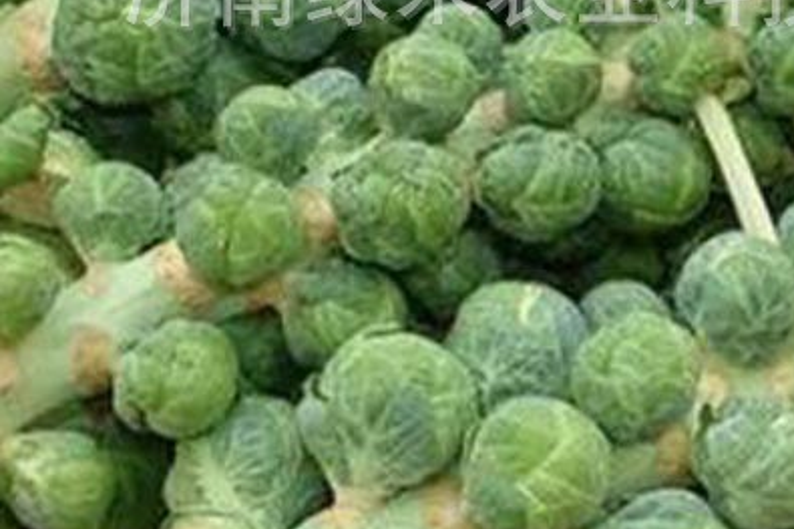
Along the camera's viewing axis, the green brussels sprout at column 386, row 413 is 0.843 m out.
The spot at column 696, row 75 is at a depth of 0.917 m.
The vector from the green brussels sprout at column 386, row 413 to the spot at column 543, row 322 has a length of 0.049 m.
The distance from the camera to the spot at column 212, row 216 is 0.867 m.
